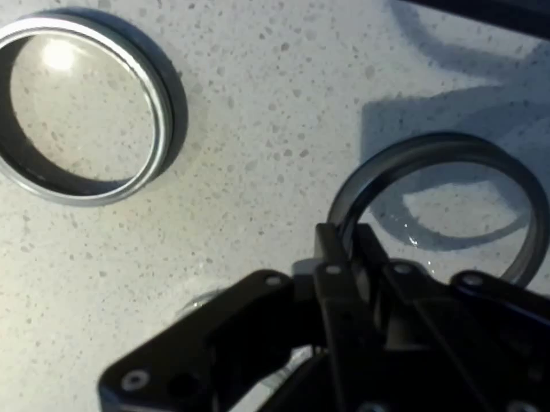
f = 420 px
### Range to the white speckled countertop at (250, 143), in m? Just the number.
0.211

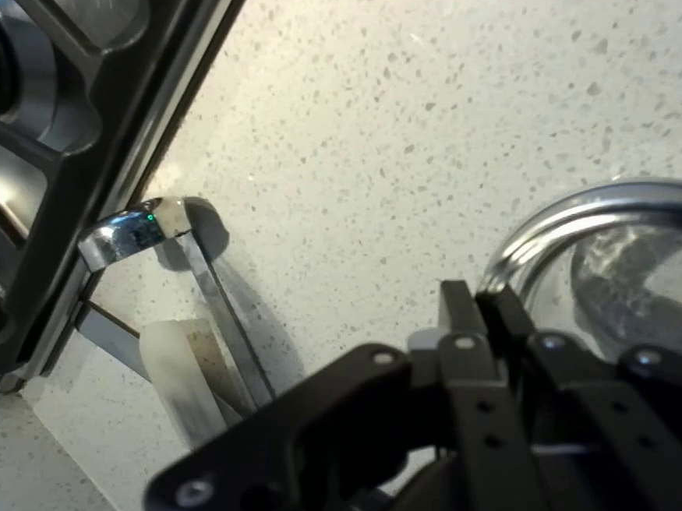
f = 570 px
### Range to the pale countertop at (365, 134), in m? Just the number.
0.250

